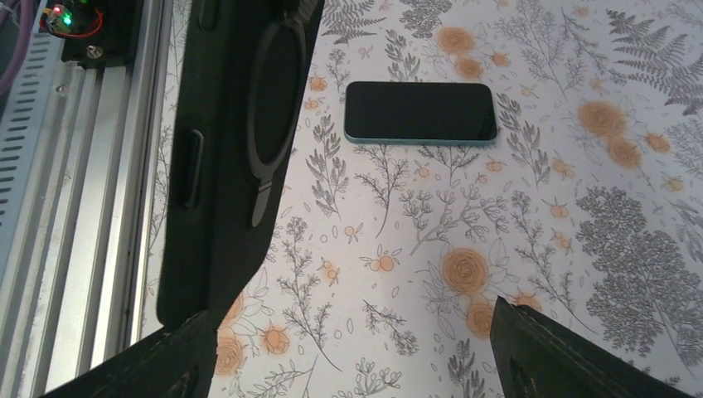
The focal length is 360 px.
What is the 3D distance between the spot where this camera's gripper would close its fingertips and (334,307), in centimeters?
19.7

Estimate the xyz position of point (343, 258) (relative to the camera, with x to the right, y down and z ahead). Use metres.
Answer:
(-0.008, 0.047, 0.301)

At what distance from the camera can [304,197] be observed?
32.2 centimetres

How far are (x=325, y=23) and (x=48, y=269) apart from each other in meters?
0.359

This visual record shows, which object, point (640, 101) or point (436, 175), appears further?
point (640, 101)

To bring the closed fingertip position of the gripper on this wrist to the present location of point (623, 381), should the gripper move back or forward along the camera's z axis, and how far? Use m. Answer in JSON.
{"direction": "back", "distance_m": 0.038}

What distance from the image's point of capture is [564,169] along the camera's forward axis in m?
0.335

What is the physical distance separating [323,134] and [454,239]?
157 mm

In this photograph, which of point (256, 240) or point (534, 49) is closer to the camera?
point (256, 240)

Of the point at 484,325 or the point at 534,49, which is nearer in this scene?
the point at 484,325

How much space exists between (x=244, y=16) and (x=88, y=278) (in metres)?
0.304

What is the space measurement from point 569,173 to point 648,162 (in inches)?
3.17

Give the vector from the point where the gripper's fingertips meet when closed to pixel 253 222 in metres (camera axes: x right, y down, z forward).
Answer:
(-0.036, -0.027, 0.025)

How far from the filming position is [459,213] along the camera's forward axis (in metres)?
0.317

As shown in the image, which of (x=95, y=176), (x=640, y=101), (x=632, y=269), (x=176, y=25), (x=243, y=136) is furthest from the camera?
(x=176, y=25)

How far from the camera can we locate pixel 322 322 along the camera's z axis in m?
0.281

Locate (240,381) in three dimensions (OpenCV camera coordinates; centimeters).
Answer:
(-8.4, 13.4, 26.5)

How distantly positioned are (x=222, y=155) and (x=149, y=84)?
0.352 m

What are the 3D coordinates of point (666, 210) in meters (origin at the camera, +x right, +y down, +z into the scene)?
(0.284, 0.007, 0.319)

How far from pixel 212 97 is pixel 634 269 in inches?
14.03

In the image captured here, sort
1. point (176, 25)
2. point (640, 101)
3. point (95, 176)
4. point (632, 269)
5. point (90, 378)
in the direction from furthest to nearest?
point (176, 25) → point (640, 101) → point (95, 176) → point (632, 269) → point (90, 378)

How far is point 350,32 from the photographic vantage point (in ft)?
1.311

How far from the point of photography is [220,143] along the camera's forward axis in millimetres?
85

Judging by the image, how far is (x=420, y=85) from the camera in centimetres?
36.2

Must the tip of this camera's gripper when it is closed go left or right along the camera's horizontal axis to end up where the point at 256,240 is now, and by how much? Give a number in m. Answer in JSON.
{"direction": "left", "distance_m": 0.037}

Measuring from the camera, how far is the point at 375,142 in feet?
1.120

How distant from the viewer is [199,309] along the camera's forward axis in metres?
0.096
